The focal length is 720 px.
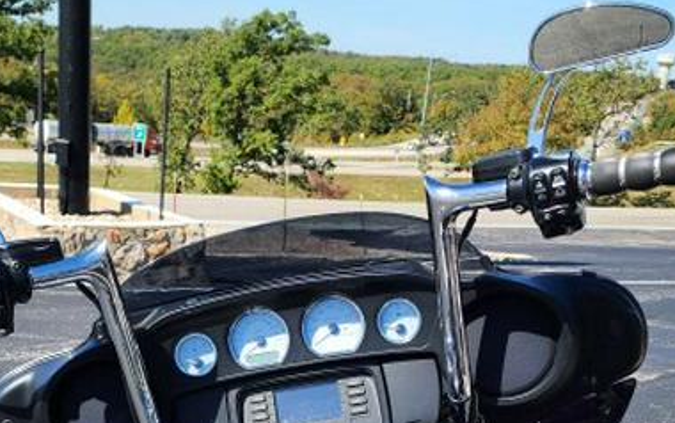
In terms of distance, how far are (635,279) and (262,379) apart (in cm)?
1076

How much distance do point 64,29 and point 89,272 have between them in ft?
26.4

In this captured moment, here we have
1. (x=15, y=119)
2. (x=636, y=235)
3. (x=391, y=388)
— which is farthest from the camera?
(x=15, y=119)

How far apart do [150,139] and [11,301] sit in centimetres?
4634

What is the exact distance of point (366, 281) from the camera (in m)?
1.84

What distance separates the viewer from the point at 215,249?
85.7 inches

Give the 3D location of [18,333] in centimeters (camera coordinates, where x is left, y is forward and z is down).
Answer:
(294, 657, 112)

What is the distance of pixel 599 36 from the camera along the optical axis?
1942 mm

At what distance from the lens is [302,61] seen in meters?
24.9

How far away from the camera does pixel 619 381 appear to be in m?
2.16

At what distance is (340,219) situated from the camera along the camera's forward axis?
2.31 metres

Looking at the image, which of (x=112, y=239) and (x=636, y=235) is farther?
(x=636, y=235)

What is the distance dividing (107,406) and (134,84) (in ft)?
249

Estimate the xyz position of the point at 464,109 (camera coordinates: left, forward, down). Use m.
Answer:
(-7.84, 44.75, -6.36)

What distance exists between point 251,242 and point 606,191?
1107mm

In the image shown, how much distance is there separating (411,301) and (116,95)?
6891 cm

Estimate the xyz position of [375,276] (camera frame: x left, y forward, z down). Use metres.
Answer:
(-0.09, 1.84, 0.16)

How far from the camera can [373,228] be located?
89.7 inches

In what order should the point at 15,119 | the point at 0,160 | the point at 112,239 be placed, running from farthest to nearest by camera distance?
the point at 0,160 → the point at 15,119 → the point at 112,239

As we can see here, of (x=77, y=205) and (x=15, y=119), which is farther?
(x=15, y=119)

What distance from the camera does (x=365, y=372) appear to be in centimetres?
181

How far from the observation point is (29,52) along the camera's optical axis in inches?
844
